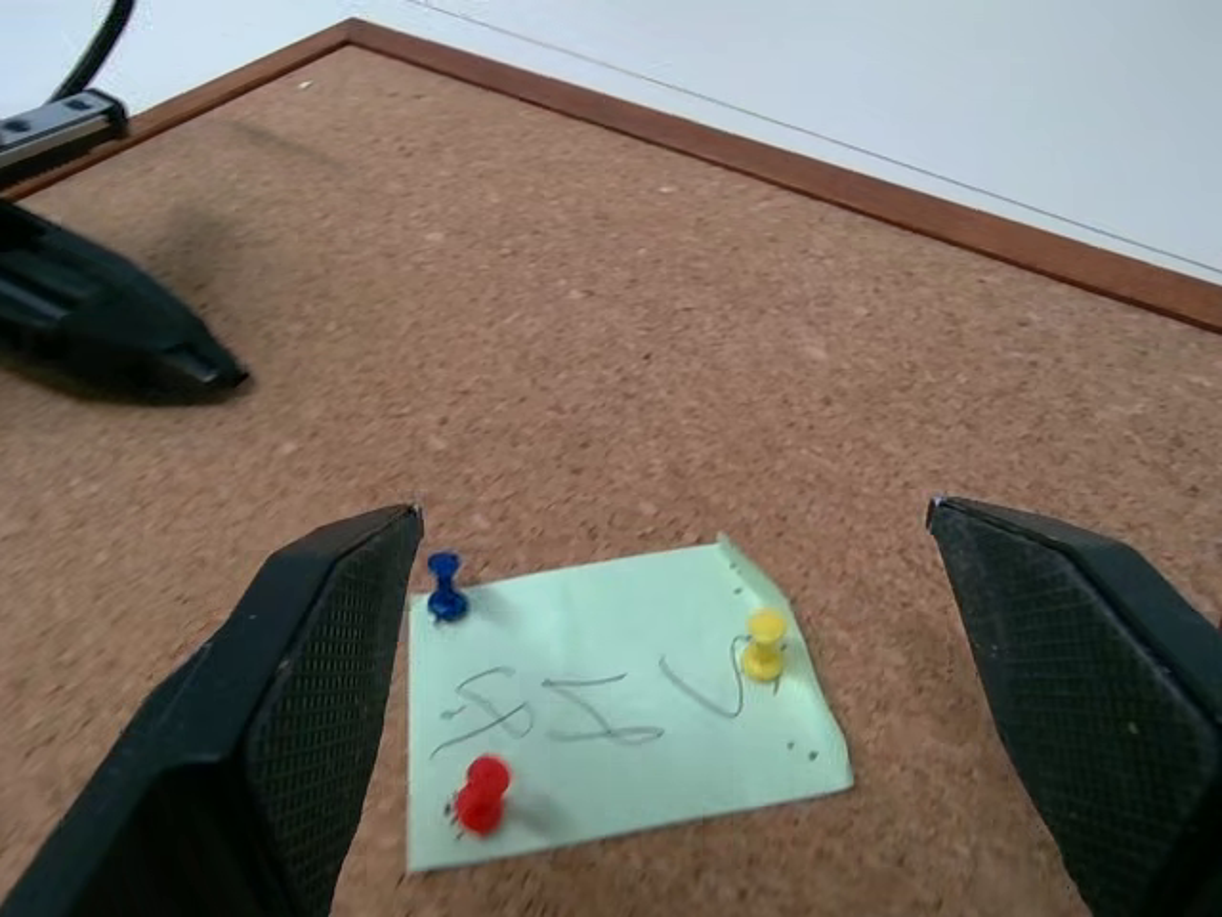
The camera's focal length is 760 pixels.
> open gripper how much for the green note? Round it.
Around 5 cm
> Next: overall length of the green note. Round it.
Around 7 cm
